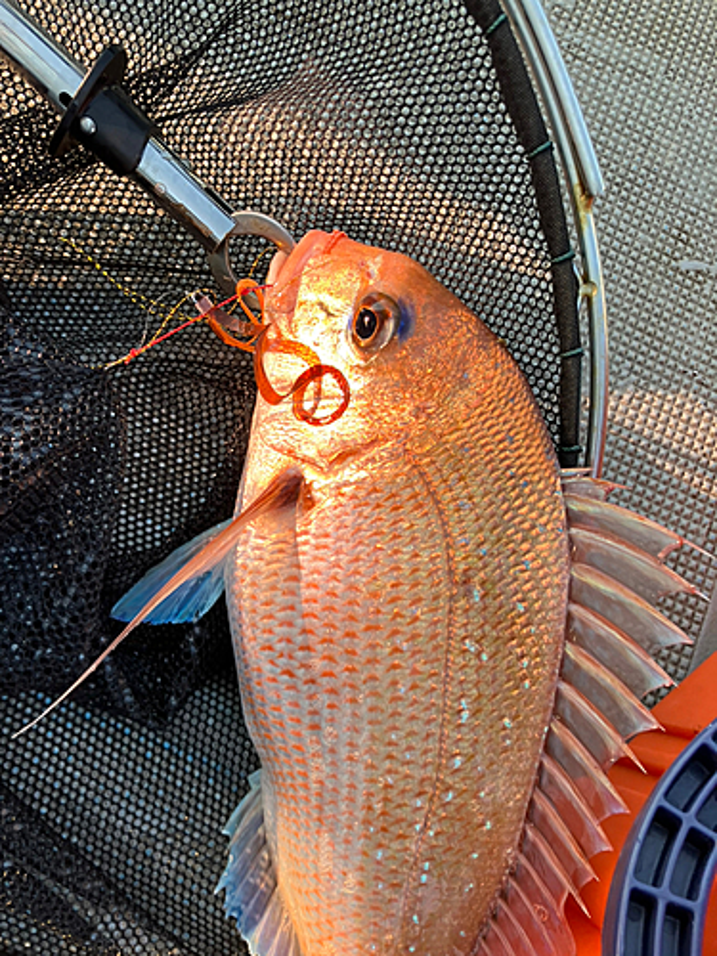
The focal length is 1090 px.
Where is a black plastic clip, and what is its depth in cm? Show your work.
Location: (104, 117)
Opposite edges: (102, 52), (113, 171)
Apparent size = √((113 - 102)² + (171 - 52)²) = 120 px
Actual size ≈ 4.8 cm
Distance from the camera = focal length × actual size / apparent size = 1090 × 4.8 / 120 = 43.6 cm
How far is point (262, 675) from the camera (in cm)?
48.9
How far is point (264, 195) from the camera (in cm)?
55.5
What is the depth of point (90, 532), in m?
0.515
